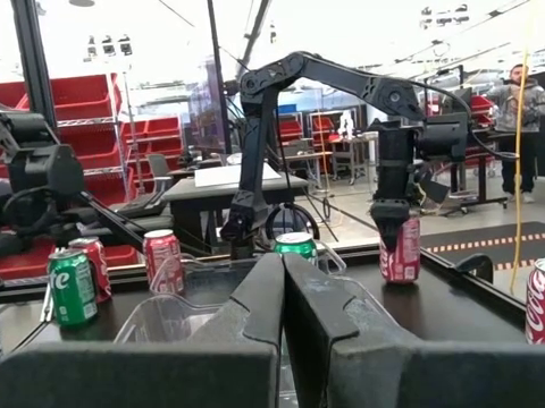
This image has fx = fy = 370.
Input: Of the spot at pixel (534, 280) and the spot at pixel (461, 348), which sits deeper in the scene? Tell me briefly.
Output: The spot at pixel (534, 280), I'd say.
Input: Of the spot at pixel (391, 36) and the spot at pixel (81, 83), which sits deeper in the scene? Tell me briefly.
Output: The spot at pixel (391, 36), I'd say.
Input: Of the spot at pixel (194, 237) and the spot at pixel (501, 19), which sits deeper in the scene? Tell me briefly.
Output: The spot at pixel (501, 19), I'd say.
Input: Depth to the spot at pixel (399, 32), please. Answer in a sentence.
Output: It's roughly 5.20m from the lens.
